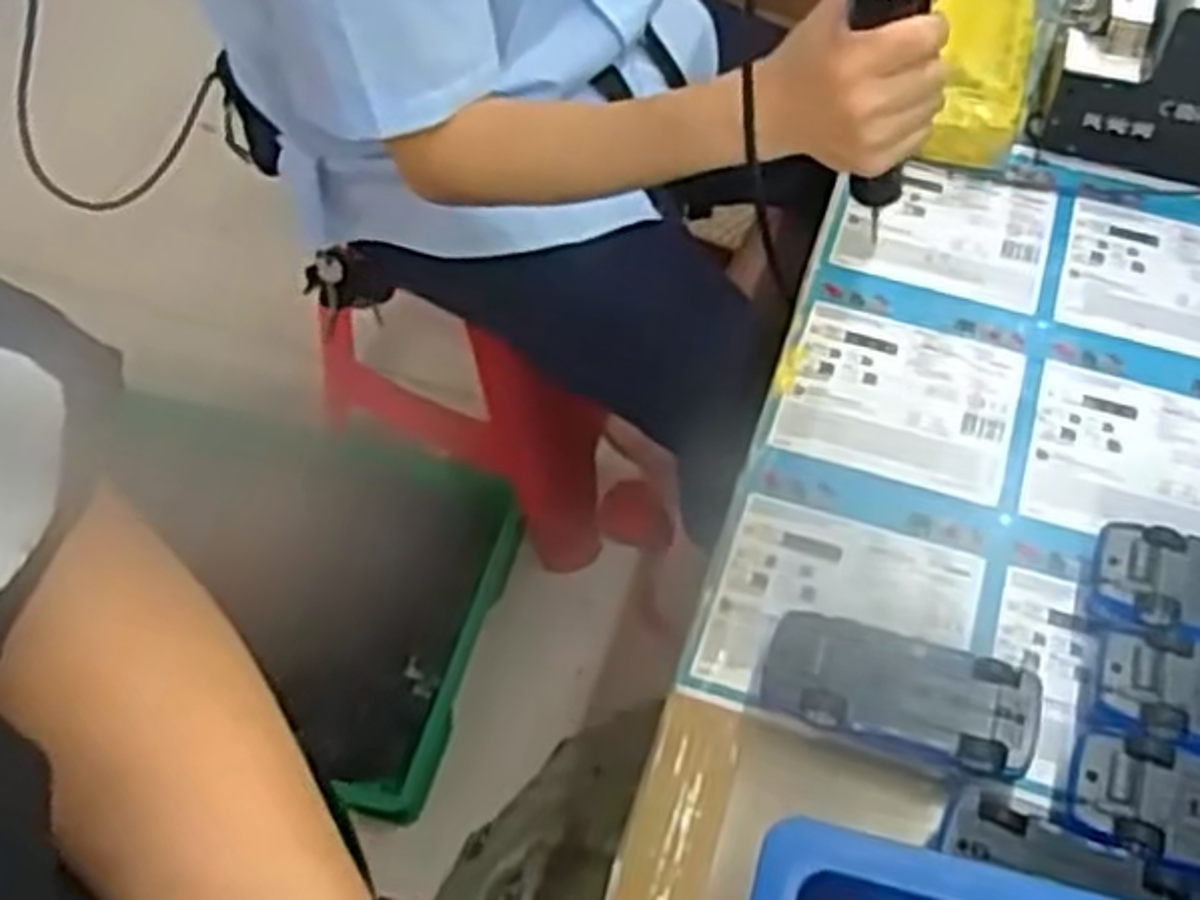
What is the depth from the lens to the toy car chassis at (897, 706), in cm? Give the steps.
Opposite edges: (762, 658), (1039, 733)
Physical size parallel to the image plane: about 13.8 cm
Size in pixels = sqrt((1039 - 762)^2 + (733 - 658)^2) = 287 px
Focal length: about 1240 px
Depth = focal length * physical size / size in pixels = 1240 * 13.8 / 287 = 59.6 cm
